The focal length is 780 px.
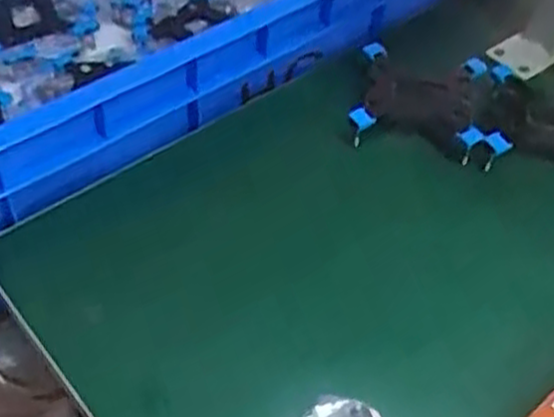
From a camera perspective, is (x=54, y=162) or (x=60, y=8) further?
(x=60, y=8)

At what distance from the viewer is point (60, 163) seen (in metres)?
0.490

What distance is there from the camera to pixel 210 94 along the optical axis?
560mm

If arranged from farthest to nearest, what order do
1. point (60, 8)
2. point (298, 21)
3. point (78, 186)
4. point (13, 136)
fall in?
1. point (60, 8)
2. point (298, 21)
3. point (78, 186)
4. point (13, 136)

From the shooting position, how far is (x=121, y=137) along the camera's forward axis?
516 mm

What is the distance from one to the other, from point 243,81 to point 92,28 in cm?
18.1

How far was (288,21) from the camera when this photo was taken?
1.854 feet

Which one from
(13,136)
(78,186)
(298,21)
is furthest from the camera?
(298,21)

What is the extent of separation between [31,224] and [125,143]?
83 mm

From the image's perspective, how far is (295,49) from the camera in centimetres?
59.7

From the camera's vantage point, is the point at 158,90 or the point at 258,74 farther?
the point at 258,74

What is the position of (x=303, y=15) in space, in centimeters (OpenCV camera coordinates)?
(1.9, -14.2, 57.4)

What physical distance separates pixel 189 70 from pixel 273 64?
8.8 centimetres

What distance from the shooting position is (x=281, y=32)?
0.569 metres

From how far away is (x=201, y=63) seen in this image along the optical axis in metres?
0.527

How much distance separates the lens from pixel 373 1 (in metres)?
0.627

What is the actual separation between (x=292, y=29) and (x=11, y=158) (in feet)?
0.753

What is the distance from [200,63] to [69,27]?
174mm

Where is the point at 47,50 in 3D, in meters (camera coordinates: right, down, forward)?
(-0.185, -0.127, 0.620)

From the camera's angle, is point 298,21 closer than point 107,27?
Yes

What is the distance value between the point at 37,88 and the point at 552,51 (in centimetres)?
40.1

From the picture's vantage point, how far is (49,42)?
2.029 feet

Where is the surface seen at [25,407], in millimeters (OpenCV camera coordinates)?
(-248, 196, 757)
